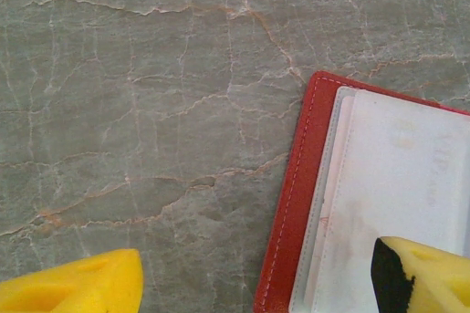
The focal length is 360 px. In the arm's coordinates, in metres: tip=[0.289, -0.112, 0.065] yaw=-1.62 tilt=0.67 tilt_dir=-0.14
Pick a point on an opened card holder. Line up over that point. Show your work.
Opened card holder: at (286, 214)
Going straight down, the gripper lands at: (249, 237)
Gap right in the picture: about 0.015 m
Gap up in the picture: about 0.009 m
Picture right, in the arm's axes = (cos(yaw), sin(yaw)) = (cos(-1.62), sin(-1.62)) = (-0.049, -0.999)
Picture up, in the arm's axes = (-sin(yaw), cos(yaw)) = (0.999, -0.049)
Move = gap right * picture right + gap up * picture up = 0.015 * (-0.049, -0.999) + 0.009 * (0.999, -0.049) = (0.008, -0.015) m
New position = tip + move = (0.289, -0.112) + (0.008, -0.015) = (0.297, -0.127) m
Length of the move = sqrt(0.008^2 + (-0.015)^2) = 0.017 m
Lined up before the move (within 0.02 m)? 0.017 < 0.02, so yes
